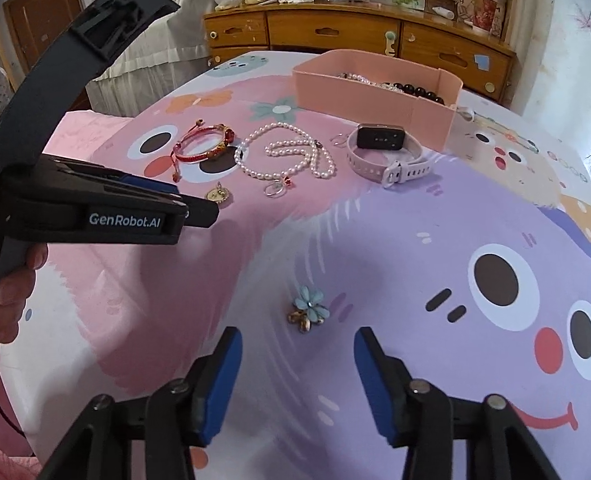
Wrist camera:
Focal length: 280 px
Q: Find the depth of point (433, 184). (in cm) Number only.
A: 20.3
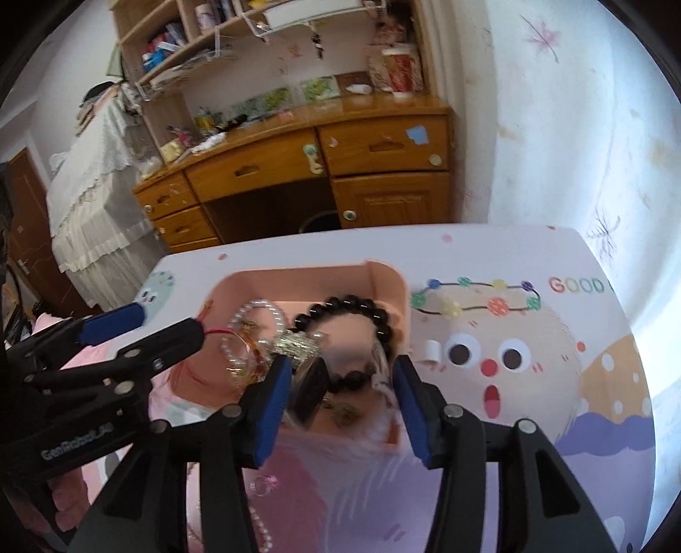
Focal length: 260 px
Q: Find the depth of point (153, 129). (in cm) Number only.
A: 77.8
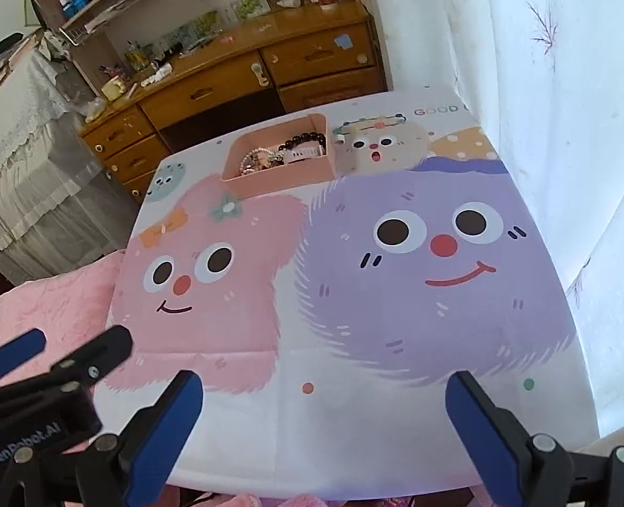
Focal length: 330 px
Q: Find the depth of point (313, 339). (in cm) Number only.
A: 35.6
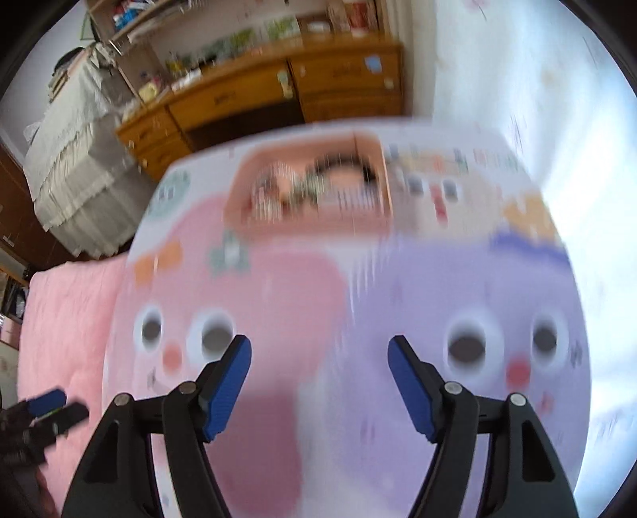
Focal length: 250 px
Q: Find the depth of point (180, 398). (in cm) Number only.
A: 6.4
